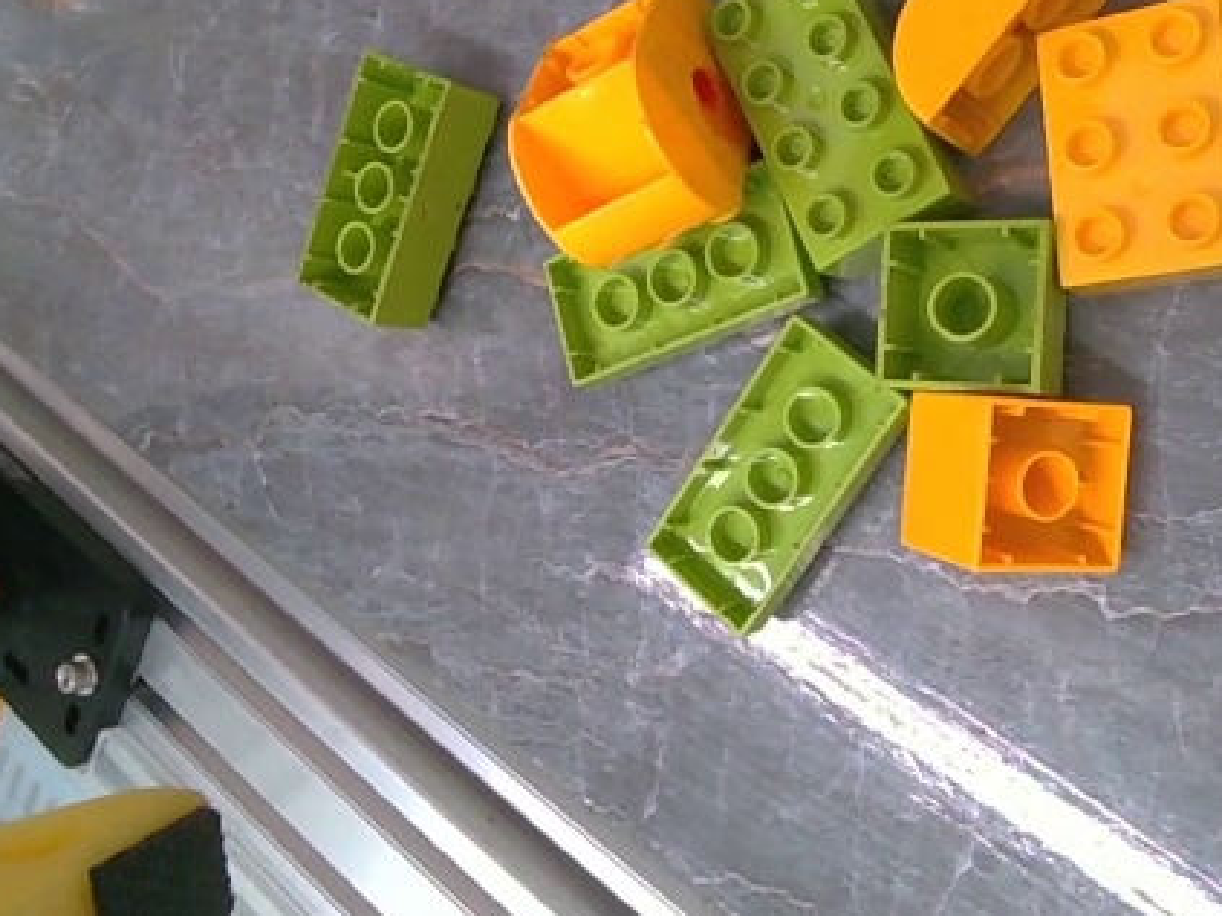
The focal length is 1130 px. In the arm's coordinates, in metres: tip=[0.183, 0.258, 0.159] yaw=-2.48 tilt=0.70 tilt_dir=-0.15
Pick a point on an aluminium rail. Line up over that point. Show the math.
Aluminium rail: pixel (238, 686)
Spot straight below the gripper: (1117, 616)
Offset right in the image ≈ -0.260 m
Offset up in the image ≈ -0.039 m
Image right, in the arm's axes = (cos(yaw), sin(yaw)) = (cos(-2.48), sin(-2.48)) = (-0.789, -0.614)
Image up, in the arm's axes = (-sin(yaw), cos(yaw)) = (0.614, -0.789)
Move = offset right × image right + offset up × image up = -0.260 × (-0.789, -0.614) + (-0.039) × (0.614, -0.789) = (0.181, 0.190) m
Target = tip + move = (0.183, 0.258) + (0.181, 0.190) = (0.364, 0.448) m
Distance to move = √(0.181² + 0.190²) = 0.262 m
Already lined up (within 0.02 m)? 0.262 ≥ 0.02, so no
